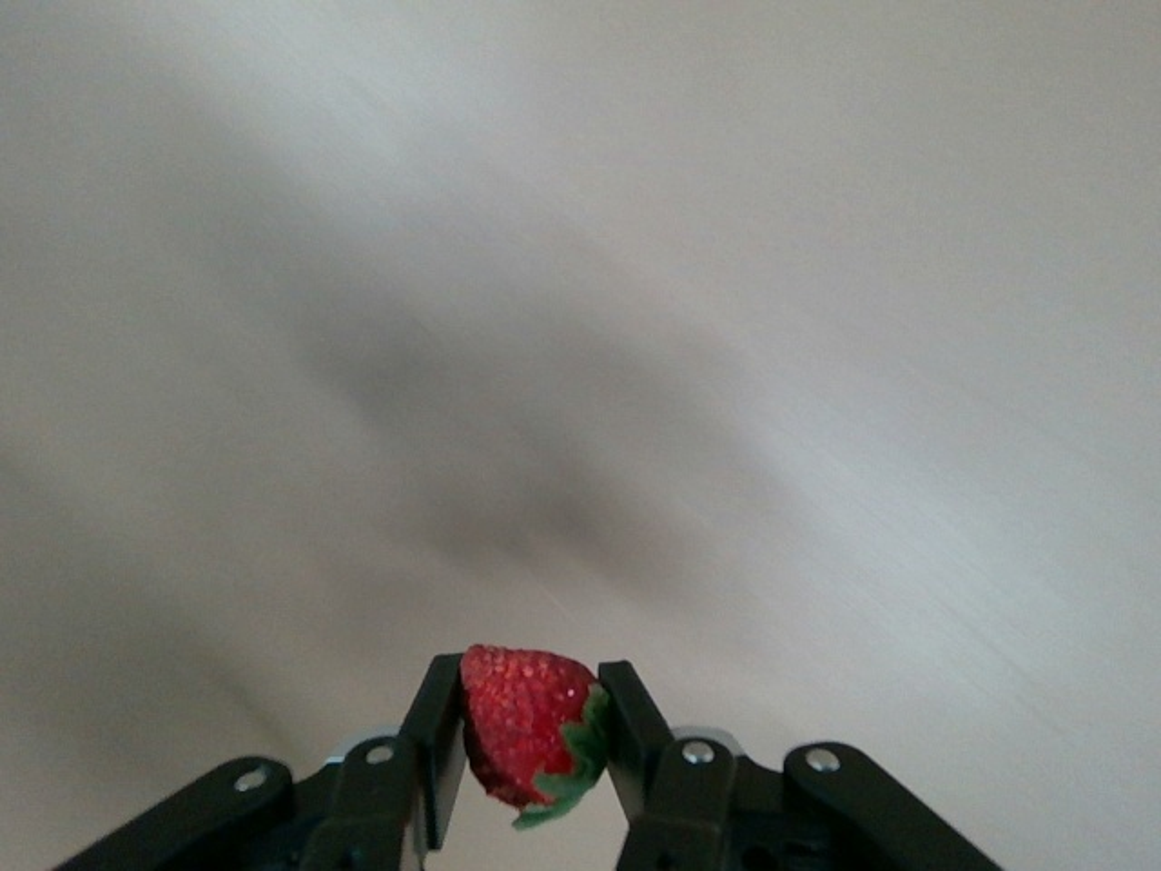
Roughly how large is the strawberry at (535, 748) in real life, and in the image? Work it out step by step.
Actual size ≈ 3.3 cm
Edges: (535, 650), (535, 824)
Apparent size = 824 - 650 = 174 px
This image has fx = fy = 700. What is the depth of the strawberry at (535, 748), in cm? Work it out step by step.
Depth = focal length × actual size / apparent size = 700 × 3.3 / 174 = 13.3 cm
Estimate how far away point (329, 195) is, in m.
0.240
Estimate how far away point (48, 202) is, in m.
0.256
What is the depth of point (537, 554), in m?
0.235
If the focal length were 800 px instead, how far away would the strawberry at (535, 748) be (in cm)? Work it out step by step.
Depth = focal length × actual size / apparent size = 800 × 3.3 / 174 = 15.2 cm
